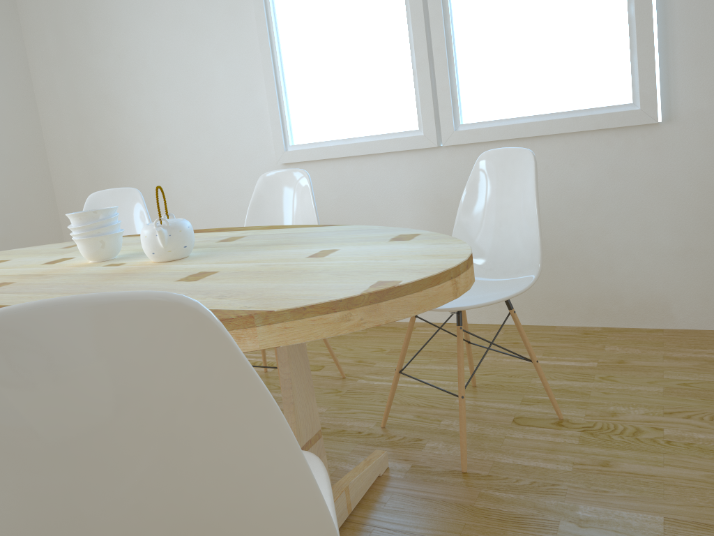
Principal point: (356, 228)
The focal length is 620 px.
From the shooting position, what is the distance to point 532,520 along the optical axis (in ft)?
5.10

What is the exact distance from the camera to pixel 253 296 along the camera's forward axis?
3.93ft

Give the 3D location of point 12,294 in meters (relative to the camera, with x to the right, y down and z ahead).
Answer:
(-0.85, 0.16, 1.53)

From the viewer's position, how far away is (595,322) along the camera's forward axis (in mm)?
2840

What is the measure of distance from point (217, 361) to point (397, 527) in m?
1.21

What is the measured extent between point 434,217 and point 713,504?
70.6 inches

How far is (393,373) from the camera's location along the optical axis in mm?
2601

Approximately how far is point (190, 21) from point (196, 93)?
15.8 inches

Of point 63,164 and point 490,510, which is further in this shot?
point 63,164

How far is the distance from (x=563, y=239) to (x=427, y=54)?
1063 mm

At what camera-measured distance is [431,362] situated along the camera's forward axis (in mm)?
2669

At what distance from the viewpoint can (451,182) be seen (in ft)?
9.88

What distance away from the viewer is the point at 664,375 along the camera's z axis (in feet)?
7.45

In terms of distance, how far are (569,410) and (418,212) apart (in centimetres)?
130

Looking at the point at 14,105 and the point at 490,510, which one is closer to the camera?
the point at 490,510

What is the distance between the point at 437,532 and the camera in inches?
61.4

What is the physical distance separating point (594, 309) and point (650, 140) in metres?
0.79

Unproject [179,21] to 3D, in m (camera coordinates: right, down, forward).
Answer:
(-1.02, -1.18, 3.53)

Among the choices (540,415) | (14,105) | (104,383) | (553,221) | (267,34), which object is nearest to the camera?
(104,383)

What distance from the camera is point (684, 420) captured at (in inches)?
76.3

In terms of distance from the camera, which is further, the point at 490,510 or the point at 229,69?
the point at 229,69

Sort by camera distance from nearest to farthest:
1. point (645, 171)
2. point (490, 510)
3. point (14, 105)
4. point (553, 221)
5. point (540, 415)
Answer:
1. point (490, 510)
2. point (540, 415)
3. point (645, 171)
4. point (553, 221)
5. point (14, 105)

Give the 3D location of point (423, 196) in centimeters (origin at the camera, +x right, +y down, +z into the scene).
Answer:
(33, -16, 309)
